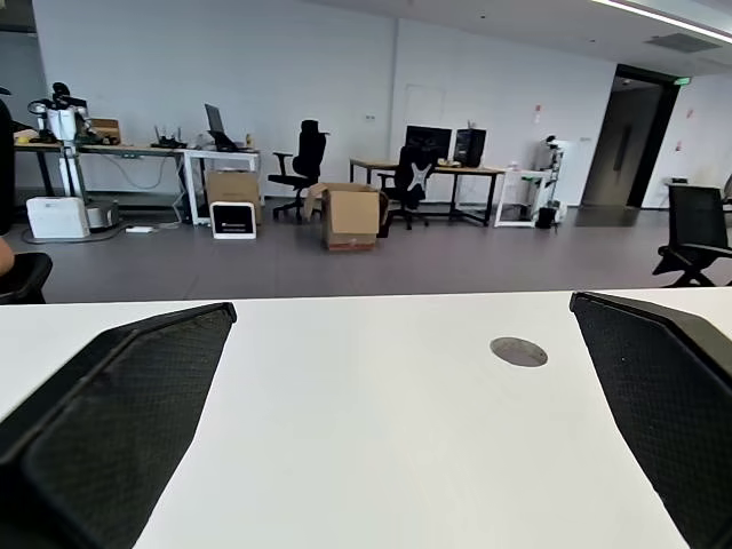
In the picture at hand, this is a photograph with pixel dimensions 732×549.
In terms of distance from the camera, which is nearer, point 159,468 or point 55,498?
point 55,498

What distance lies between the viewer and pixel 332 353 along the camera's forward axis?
13.52 inches

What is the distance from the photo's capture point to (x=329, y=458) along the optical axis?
22.9cm

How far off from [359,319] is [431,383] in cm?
13.1

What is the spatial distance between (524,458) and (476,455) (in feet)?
0.11

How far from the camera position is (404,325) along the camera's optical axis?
1.344 ft

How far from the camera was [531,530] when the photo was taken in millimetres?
193

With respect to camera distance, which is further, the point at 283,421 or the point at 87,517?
the point at 283,421

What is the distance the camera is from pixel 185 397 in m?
0.08

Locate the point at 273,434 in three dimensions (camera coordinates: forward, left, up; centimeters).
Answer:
(24.5, 7.6, -10.0)

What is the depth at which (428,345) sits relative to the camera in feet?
1.22

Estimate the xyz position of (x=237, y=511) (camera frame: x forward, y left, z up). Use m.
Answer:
(0.191, 0.080, -0.121)

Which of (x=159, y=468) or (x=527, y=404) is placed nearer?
(x=159, y=468)

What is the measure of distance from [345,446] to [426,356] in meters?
0.14

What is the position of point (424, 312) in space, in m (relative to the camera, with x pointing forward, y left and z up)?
(0.444, -0.056, -0.025)

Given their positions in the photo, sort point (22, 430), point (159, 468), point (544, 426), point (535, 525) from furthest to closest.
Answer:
point (544, 426) > point (535, 525) > point (159, 468) > point (22, 430)

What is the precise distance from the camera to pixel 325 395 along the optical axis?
289 millimetres

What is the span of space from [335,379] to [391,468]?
0.10m

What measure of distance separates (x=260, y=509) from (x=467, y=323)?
0.30m

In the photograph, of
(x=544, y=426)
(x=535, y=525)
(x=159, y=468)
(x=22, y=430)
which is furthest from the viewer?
(x=544, y=426)

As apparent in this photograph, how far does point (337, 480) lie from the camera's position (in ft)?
0.70

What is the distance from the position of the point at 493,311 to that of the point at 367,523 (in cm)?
33.3

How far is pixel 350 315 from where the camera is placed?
1.371 feet
